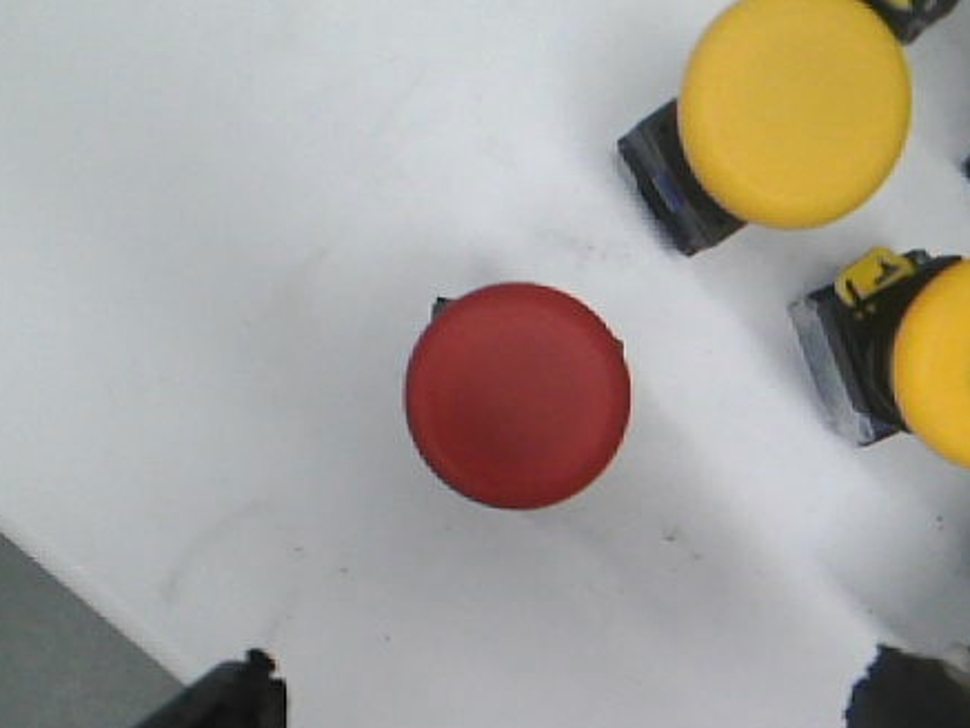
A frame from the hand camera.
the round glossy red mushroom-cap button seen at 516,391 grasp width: 3.8 centimetres.
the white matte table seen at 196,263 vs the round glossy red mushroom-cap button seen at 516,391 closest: The round glossy red mushroom-cap button.
